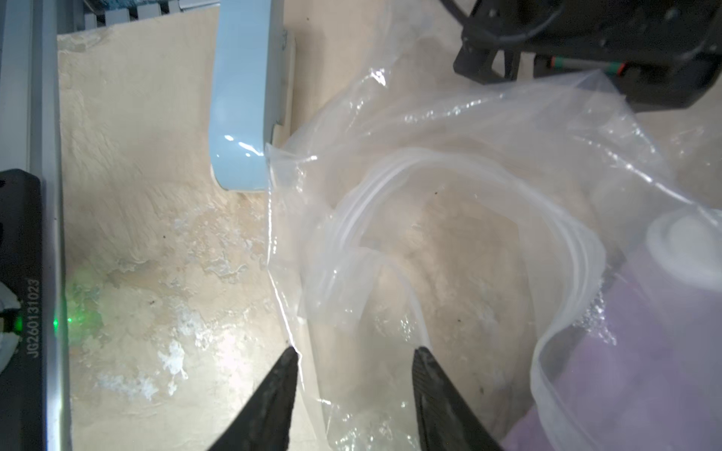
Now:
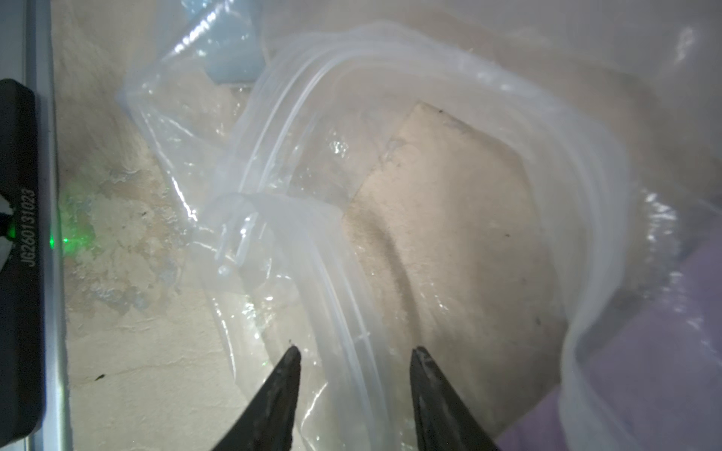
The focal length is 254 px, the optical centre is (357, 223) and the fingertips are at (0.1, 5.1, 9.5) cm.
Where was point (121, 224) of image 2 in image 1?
[130, 312]
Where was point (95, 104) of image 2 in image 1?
[104, 194]
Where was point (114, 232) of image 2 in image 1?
[122, 320]
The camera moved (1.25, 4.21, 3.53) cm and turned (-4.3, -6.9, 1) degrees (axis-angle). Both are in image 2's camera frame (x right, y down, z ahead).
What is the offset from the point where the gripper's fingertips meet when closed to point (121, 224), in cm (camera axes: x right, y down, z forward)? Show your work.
In image 1: (130, 312)
Lens distortion: small
With the camera's turn undone = (130, 312) rotated by (4.3, 6.9, -1) degrees = (185, 287)
Shift in x = 185 - 121 = 64 px
Pixels from centre = 185 - 357 = -172 px
Depth = (focal length · move right - pixels from centre · move ahead) / shift = (254 · 1.25 - (-172) · 3.53) / 64 = (317.5 - (-607.16)) / 64 = 924.66 / 64 = 14.4 cm
Right of the camera = (x - centre x) · depth / focal length = (121 - 357) · 14.4 / 254 = -13.4 cm
Down from the camera = (y - centre y) · depth / focal length = (224 - 223) · 14.4 / 254 = 0.1 cm
From the fingertips = (right, down, depth) - fingertips = (-13.4, 0.1, 14.4) - (0.1, 5.1, 9.5) = (-13.5, -5.0, 4.9) cm
Between the fingers? no
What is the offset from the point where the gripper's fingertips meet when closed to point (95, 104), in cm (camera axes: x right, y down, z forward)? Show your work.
In image 1: (104, 194)
Lens distortion: small
With the camera's turn undone = (104, 194) rotated by (4.3, 6.9, -1) degrees = (156, 182)
Shift in y = 182 - 104 = 78 px
Pixels from centre = 182 - 223 = -41 px
Depth = (focal length · move down - pixels from centre · move ahead) / shift = (254 · 4.21 - (-41) · 3.53) / 78 = (1069.34 - (-144.73)) / 78 = 1214.07 / 78 = 15.6 cm
Right of the camera ≈ -16.2 cm
Down from the camera ≈ -6.9 cm
From the fingertips = (right, down, depth) - fingertips = (-16.2, -6.9, 15.6) - (0.1, 5.1, 9.5) = (-16.3, -12.0, 6.1) cm
Between the fingers? no
